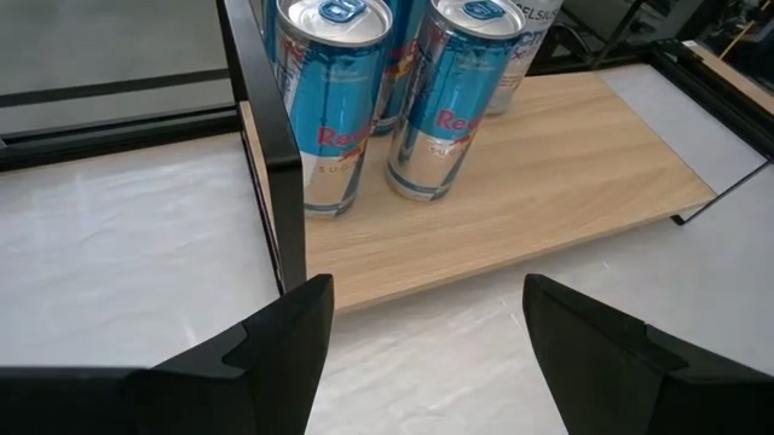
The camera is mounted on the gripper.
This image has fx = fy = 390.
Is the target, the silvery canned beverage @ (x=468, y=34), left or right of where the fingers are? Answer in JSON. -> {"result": "right"}
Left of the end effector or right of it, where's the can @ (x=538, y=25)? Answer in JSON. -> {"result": "right"}
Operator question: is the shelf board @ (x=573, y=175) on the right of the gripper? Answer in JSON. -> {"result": true}
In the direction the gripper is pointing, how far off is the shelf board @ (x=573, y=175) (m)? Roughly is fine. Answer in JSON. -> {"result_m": 0.24}
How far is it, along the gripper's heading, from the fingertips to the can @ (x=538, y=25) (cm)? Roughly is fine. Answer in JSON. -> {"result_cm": 23}
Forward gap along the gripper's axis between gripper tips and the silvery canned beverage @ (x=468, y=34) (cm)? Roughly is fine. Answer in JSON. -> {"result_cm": 11}
